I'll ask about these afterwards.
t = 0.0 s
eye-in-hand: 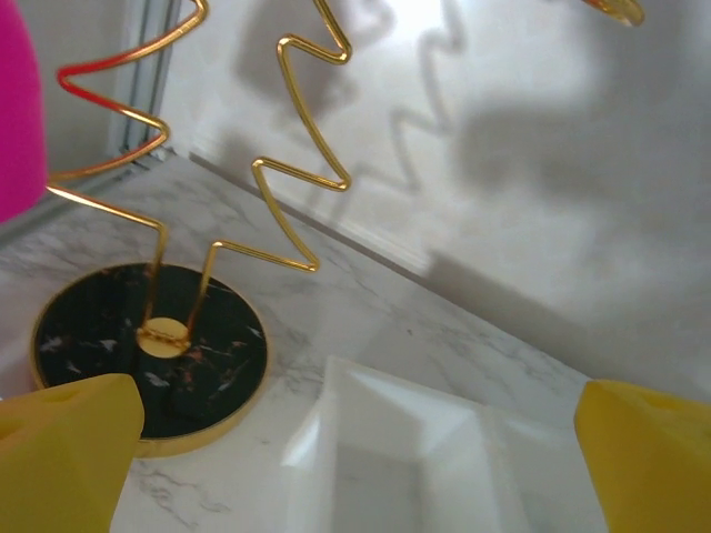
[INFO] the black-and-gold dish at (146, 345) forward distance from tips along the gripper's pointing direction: 0.159 m.
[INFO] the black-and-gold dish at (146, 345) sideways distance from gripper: Left 0.146 m.
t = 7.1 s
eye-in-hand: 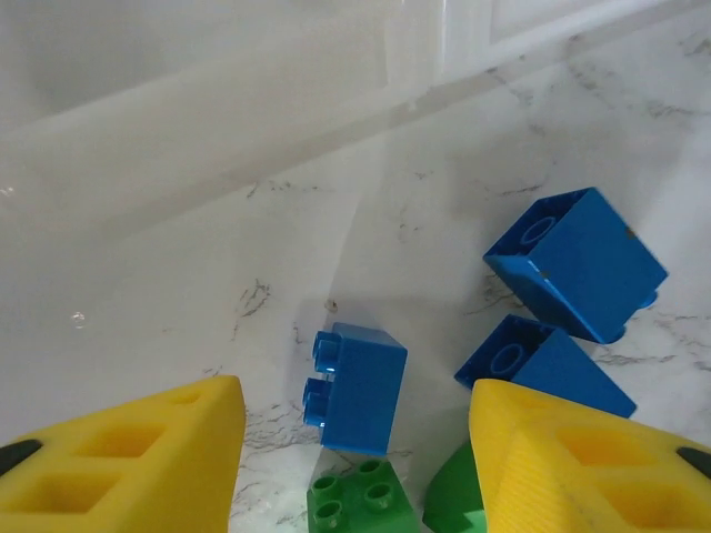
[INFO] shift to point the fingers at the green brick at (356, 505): Left 0.001 m / down 0.058 m.
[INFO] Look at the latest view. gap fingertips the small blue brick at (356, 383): 0.027 m.
